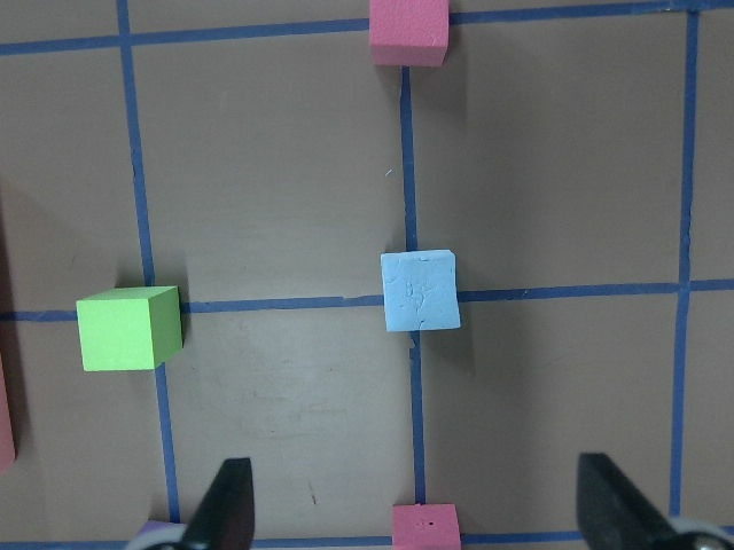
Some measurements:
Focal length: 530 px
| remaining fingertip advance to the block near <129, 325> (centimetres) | 27.3 |
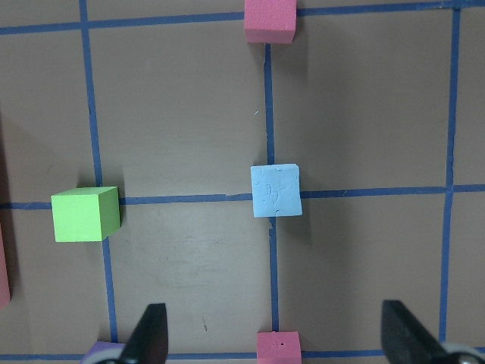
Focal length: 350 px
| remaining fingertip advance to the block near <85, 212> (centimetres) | 27.8 |
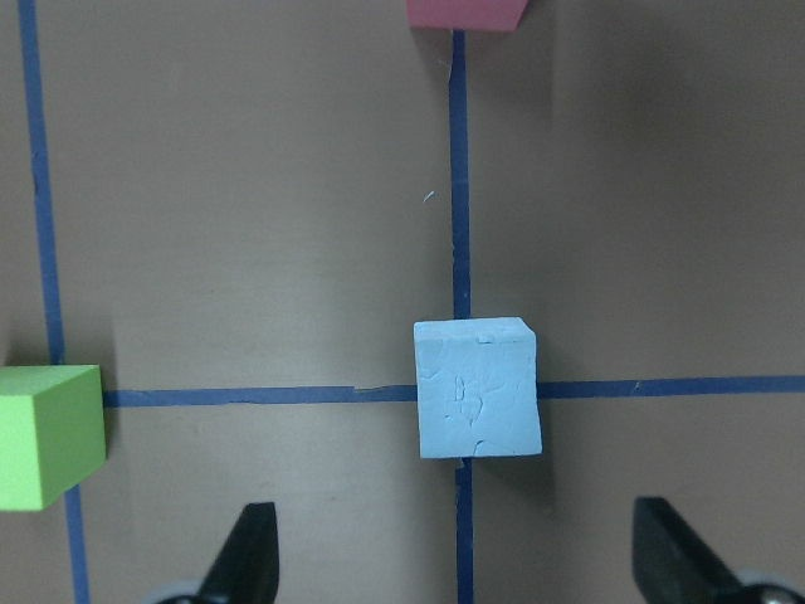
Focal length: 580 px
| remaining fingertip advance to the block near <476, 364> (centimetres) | 11.6 |
